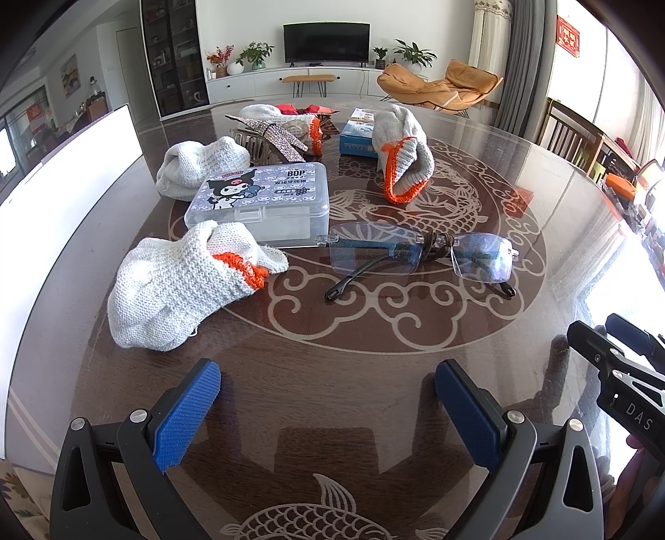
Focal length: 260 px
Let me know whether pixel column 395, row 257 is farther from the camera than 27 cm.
No.
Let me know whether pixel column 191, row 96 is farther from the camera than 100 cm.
Yes.
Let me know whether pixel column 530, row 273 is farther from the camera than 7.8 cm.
Yes.
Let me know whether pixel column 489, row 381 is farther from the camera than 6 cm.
Yes.
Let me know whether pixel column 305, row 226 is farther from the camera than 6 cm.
Yes.
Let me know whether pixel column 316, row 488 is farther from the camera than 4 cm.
Yes.
